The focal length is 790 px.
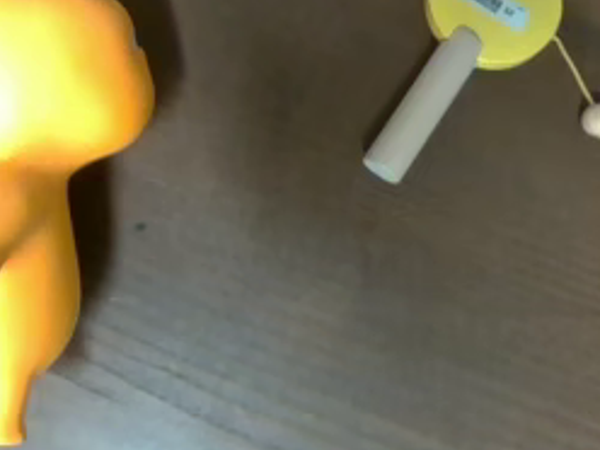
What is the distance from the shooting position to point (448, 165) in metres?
0.284

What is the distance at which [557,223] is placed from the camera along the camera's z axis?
284 mm

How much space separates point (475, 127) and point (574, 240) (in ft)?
0.183

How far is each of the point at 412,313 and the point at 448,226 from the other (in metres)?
0.034

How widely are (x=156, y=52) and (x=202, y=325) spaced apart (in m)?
0.098

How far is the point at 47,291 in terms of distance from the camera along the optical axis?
0.230m

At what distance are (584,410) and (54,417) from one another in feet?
0.620

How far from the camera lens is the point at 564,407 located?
0.281 metres

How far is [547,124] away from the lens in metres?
0.285

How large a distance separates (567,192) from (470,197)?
0.037 metres

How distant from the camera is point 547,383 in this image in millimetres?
281

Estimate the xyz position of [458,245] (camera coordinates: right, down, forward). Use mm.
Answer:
(58, 8, 283)

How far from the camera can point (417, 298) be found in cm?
28.2

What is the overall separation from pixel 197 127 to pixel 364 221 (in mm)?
68

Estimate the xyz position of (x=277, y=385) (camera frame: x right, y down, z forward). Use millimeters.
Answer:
(-7, 57, 279)

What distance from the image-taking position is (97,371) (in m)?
0.278

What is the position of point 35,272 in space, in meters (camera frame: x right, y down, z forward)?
(-0.073, 0.013, 0.225)

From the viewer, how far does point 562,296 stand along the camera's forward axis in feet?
0.927
